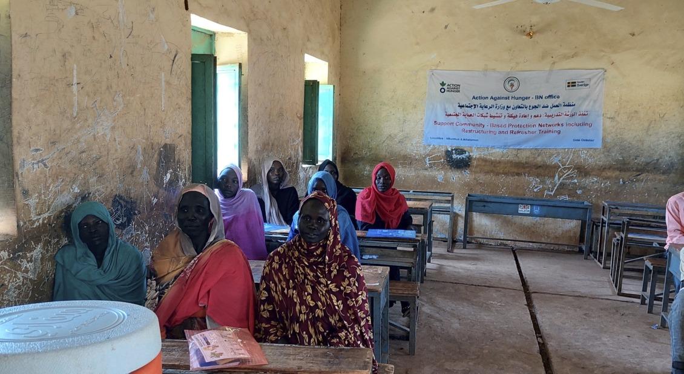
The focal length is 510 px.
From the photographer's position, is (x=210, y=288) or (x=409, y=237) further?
(x=409, y=237)

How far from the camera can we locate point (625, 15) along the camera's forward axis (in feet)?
22.2

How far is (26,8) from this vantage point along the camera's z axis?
2291mm

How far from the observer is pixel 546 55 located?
7.11 m

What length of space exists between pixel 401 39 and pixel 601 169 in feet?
11.2

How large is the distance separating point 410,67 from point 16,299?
6253mm

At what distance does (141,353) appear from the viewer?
897 millimetres

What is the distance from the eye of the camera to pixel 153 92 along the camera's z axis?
3.30 metres

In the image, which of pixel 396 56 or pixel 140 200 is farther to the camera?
pixel 396 56

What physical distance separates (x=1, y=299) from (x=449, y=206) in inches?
244

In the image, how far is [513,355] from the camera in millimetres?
3617

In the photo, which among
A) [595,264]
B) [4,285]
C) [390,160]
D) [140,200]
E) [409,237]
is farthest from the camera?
[390,160]

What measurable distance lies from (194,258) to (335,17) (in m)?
5.79

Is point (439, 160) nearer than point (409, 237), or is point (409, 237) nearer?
point (409, 237)

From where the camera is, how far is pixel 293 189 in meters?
5.16

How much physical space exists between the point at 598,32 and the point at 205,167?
573cm

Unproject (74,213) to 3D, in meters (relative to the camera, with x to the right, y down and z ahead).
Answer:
(-1.33, 0.13, 2.54)

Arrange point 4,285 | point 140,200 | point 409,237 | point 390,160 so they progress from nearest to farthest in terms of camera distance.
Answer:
1. point 4,285
2. point 140,200
3. point 409,237
4. point 390,160

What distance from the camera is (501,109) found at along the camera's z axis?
7.40 m

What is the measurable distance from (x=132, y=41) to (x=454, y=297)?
3.60 metres

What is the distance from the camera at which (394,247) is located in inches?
161

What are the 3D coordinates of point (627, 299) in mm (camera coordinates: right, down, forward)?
(2820, 1115, 5023)

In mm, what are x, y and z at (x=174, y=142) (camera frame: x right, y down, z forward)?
(-1185, -314, 3588)
